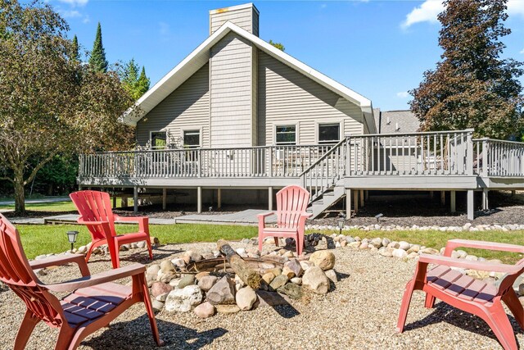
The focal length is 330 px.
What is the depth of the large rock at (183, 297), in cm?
330.7
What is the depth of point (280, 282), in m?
3.61
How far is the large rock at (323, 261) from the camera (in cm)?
425.8
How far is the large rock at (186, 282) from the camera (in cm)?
360.7
